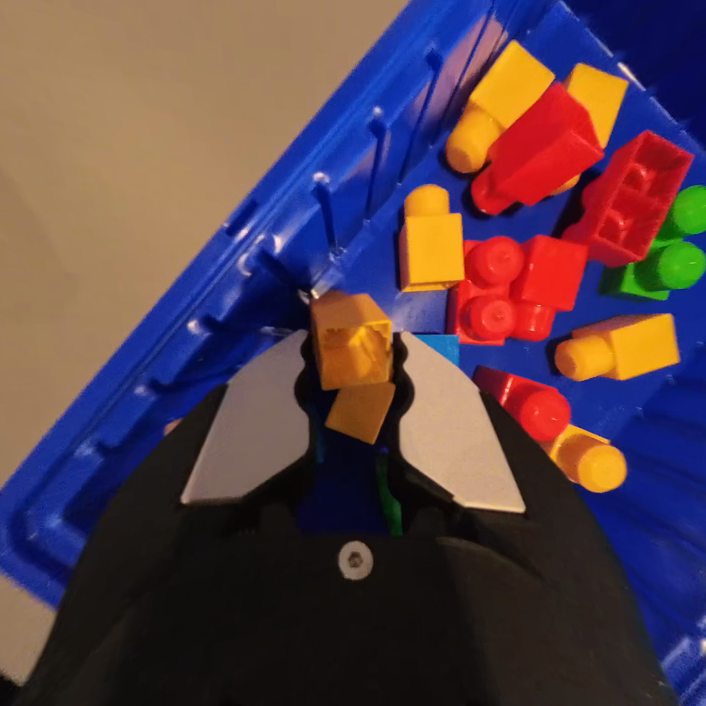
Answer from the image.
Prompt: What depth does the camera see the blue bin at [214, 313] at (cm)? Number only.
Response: 11.2

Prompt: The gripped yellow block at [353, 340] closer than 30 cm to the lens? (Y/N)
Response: Y

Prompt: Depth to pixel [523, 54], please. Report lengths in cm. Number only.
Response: 16.4

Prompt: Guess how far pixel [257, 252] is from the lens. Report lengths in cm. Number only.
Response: 10.9

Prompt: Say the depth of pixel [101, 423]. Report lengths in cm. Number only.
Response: 10.9

